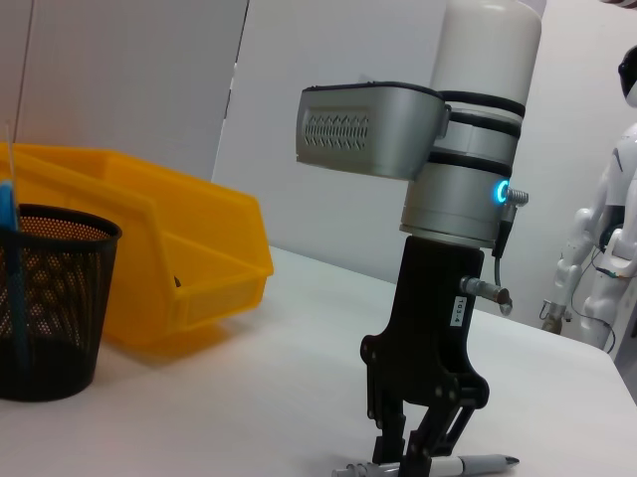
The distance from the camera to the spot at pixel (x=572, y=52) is 89.0 in.
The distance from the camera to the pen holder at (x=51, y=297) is 14.3 in.
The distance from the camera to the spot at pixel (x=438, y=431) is 12.6 in.
